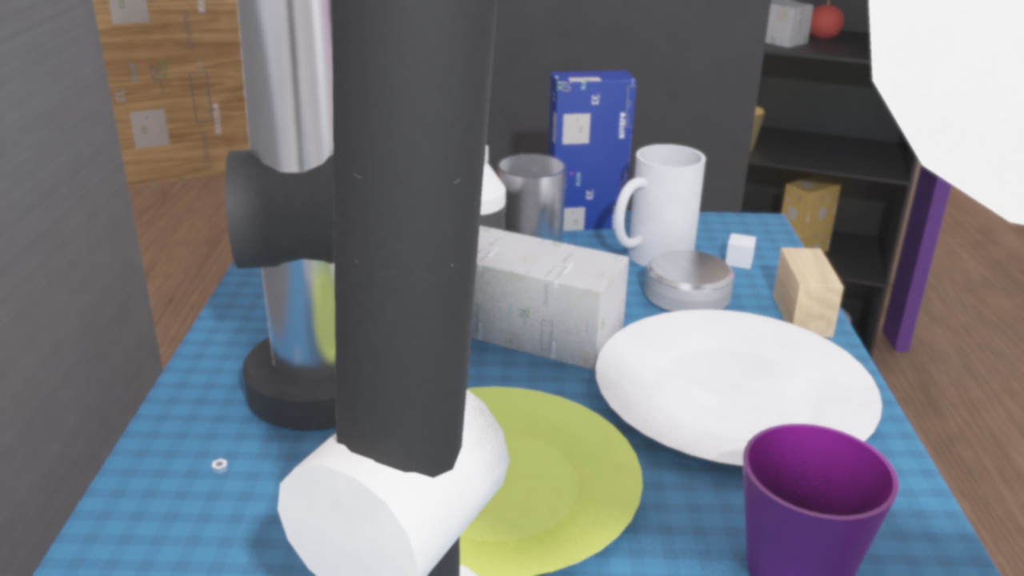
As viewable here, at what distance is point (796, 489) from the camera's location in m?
0.617

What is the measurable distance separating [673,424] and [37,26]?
0.724m

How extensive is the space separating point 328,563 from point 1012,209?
1.224 feet

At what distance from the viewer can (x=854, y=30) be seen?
2004 mm

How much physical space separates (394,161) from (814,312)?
60.1 centimetres

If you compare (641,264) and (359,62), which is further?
(641,264)

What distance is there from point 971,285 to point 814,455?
7.076 feet

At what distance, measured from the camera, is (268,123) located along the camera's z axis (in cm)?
65.5

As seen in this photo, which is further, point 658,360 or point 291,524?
point 658,360

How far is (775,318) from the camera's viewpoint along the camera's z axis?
899mm

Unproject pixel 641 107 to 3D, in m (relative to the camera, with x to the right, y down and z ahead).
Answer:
(0.184, -0.257, 1.322)

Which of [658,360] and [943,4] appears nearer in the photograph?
[943,4]

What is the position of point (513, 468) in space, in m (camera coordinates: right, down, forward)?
(0.001, 0.133, 0.686)

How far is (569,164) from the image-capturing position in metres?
1.031

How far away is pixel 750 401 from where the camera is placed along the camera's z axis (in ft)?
2.517

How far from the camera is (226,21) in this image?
2.907 meters

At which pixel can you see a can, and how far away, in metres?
(688, 282), 0.887 metres

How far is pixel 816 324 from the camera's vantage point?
861mm
